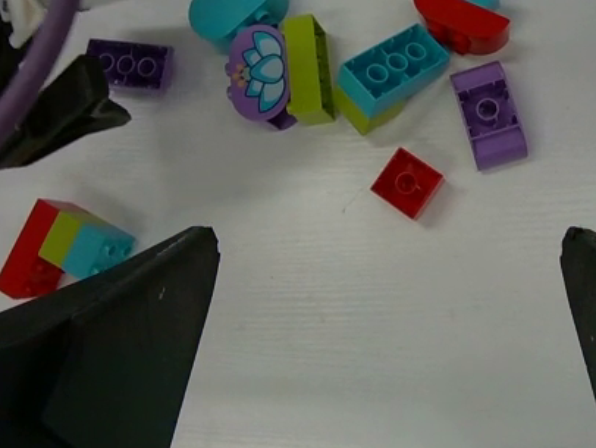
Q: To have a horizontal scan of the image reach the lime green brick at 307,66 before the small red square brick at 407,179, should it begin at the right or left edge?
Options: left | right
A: left
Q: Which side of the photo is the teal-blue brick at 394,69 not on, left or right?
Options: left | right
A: left
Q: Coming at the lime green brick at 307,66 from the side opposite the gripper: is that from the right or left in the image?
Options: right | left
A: left
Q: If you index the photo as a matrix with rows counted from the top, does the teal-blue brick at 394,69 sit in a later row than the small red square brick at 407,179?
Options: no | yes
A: no
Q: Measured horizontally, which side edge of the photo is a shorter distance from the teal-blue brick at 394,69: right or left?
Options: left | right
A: right
